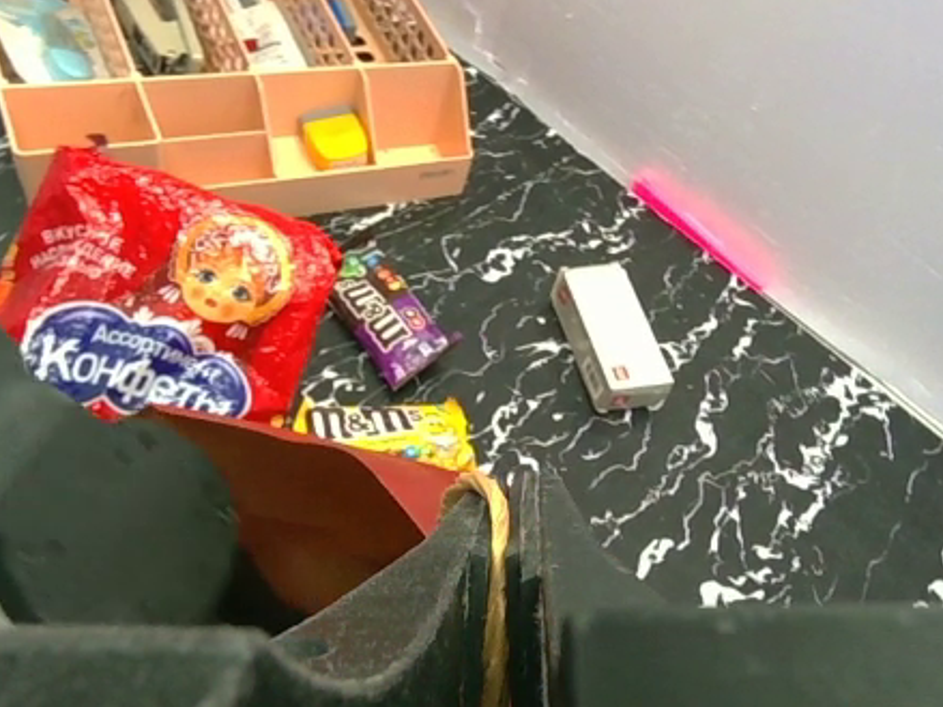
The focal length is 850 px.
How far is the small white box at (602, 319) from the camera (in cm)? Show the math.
Actual span ≈ 12.0 cm
Endpoints: (581, 268), (639, 407)
Apparent span = √((639 − 581)² + (407 − 268)²) = 151 px
Depth = focal length × actual span / apparent span = 850 × 12.0 / 151 = 67.5 cm
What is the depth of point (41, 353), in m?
0.446
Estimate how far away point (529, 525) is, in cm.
11.8
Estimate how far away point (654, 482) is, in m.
0.619
